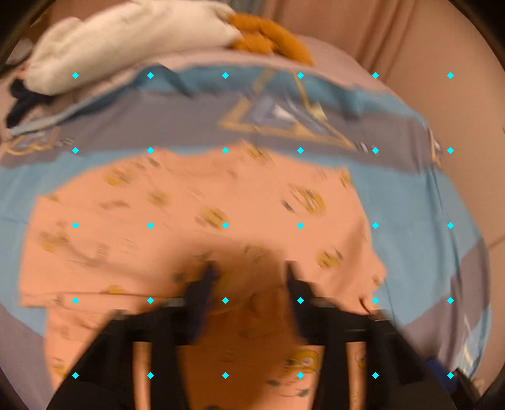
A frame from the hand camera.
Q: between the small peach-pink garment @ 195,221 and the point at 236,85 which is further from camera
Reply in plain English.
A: The point at 236,85, I'd say.
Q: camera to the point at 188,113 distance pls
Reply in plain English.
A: Its depth is about 27.3 cm.
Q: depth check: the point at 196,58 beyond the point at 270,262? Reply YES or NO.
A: YES
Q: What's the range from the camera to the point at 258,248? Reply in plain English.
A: It's roughly 17.9 cm from the lens.
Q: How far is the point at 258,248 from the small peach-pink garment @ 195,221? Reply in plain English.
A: Approximately 6.5 cm.
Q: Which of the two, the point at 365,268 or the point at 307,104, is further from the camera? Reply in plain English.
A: The point at 307,104 is farther.
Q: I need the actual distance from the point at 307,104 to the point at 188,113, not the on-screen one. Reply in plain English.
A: Looks like 22.7 cm.
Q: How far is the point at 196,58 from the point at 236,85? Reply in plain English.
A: Just about 10.2 cm.
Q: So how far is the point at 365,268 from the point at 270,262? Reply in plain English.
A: Around 10.9 cm.
